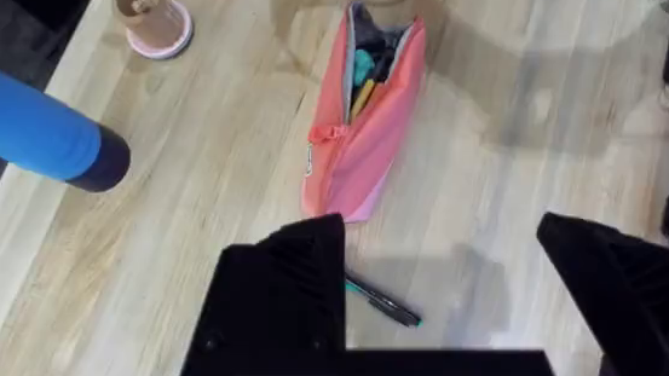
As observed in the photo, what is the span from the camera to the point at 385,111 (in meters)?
0.416

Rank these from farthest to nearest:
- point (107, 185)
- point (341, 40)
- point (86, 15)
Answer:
point (86, 15), point (107, 185), point (341, 40)

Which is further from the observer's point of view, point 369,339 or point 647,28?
point 647,28

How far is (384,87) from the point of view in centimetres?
42.6

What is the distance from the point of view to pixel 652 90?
1.577ft

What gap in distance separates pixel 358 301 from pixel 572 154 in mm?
280

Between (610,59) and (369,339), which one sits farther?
(610,59)

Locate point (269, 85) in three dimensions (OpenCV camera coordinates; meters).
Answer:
(-0.078, -0.123, 0.530)

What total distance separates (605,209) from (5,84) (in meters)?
0.579

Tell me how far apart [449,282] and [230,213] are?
249 mm

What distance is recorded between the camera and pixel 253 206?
0.495 m

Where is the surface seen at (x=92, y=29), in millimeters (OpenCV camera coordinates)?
(-311, -204, 575)

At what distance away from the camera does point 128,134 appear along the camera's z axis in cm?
53.3

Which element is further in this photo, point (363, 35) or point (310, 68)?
point (310, 68)

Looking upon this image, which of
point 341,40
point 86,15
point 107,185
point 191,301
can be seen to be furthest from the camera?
point 86,15

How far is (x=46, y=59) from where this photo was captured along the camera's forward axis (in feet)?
5.007

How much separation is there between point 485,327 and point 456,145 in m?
0.194

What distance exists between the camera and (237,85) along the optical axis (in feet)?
1.752

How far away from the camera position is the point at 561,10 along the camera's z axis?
51.5 centimetres

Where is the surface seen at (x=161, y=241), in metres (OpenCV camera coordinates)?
(-0.193, 0.060, 0.496)

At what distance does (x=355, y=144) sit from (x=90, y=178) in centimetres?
29.7

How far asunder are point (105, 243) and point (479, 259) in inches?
16.25

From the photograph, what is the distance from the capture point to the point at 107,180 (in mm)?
504
